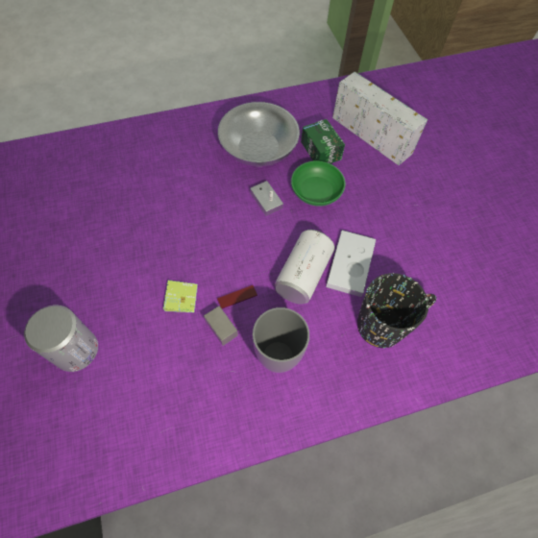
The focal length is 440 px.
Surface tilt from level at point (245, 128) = 33°
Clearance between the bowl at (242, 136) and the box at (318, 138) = 1.0 cm
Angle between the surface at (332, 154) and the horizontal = 89°
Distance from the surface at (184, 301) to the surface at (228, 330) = 10.5 cm
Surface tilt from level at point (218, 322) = 0°
